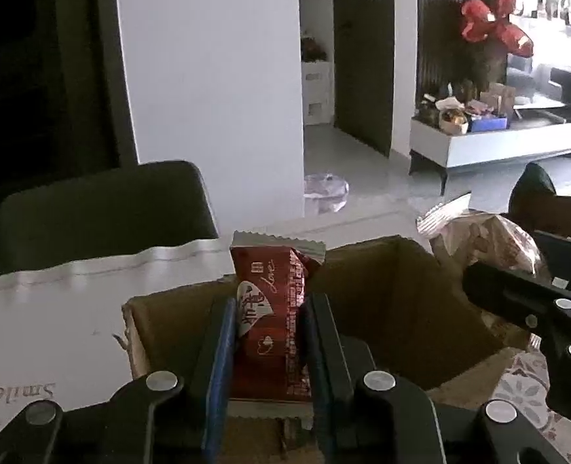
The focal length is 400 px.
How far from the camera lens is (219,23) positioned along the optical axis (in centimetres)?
114.2

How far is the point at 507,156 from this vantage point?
7.726 ft

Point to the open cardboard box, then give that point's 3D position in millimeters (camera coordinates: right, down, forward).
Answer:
(412, 315), at (112, 75, 340)

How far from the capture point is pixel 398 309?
356 mm

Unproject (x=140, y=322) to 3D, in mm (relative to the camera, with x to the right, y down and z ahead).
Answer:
(-103, 67, 272)

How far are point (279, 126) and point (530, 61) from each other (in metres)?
2.355

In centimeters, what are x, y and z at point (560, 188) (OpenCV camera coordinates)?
(194.8, -27.2, 235.9)

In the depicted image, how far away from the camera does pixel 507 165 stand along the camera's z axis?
2503mm

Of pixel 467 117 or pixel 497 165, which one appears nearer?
pixel 467 117

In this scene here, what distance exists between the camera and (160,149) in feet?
4.187

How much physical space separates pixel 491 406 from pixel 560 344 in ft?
0.159

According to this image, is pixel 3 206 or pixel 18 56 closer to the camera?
pixel 3 206

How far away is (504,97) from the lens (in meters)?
2.277

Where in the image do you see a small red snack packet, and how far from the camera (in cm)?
[272, 322], 11.6 cm

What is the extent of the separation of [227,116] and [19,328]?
40.46 inches

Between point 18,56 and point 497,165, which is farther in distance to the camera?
point 497,165

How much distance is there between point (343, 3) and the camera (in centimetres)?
293.7

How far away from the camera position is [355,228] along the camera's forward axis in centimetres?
63.5

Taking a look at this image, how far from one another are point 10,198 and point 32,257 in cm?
10.3
